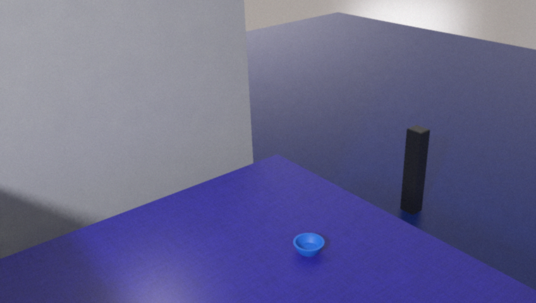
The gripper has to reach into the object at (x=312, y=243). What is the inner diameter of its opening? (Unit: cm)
Roughly 5.1cm.
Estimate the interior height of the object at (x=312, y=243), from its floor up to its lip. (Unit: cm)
Roughly 1.5cm.
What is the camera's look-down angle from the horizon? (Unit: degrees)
Roughly 26°.
